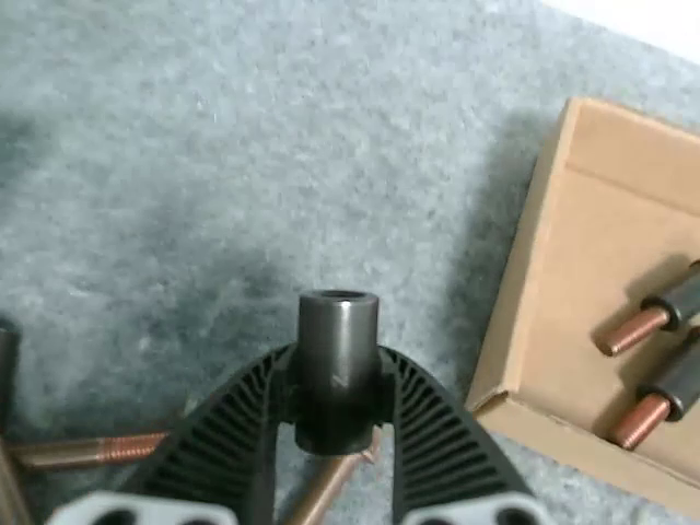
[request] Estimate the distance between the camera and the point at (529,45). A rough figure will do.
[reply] 31 cm
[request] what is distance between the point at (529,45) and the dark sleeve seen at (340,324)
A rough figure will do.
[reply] 27 cm
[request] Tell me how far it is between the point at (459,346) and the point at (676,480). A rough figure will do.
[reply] 8 cm
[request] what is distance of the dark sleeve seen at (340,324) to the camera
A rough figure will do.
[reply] 11 cm
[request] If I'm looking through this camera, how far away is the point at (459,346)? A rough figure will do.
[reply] 20 cm
